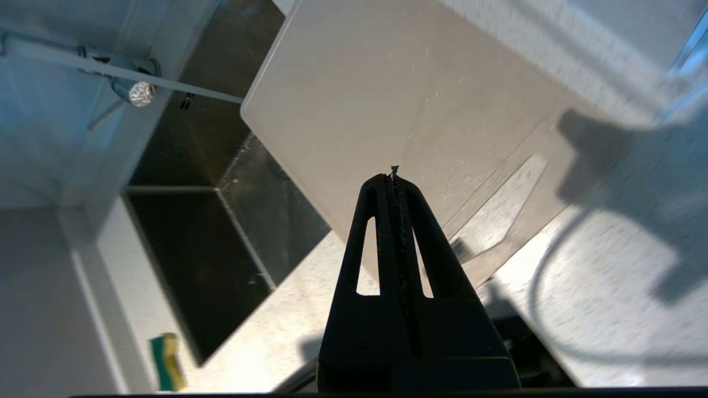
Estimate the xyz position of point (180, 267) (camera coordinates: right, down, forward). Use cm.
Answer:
(-36.2, 14.1, 71.6)

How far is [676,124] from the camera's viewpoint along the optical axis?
24.6cm

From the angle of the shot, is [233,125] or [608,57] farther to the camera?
[233,125]

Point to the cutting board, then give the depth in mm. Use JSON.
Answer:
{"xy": [387, 94], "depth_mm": 370}

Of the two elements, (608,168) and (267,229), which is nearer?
(608,168)

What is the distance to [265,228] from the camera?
0.815m

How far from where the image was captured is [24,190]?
74.7cm

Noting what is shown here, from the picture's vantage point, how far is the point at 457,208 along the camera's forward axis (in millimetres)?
334

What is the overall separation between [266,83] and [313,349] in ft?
1.156

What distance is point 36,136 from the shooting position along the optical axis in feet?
2.192

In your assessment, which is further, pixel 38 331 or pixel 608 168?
pixel 38 331

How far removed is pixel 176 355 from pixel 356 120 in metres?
0.553

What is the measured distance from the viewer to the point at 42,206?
2.635 feet

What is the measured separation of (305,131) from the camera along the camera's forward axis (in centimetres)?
43.7

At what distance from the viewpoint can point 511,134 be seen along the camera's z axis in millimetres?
304

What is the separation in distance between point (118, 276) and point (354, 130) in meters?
0.678

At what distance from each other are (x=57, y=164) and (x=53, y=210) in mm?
151

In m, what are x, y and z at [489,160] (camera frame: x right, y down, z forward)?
(0.118, -0.034, 0.315)
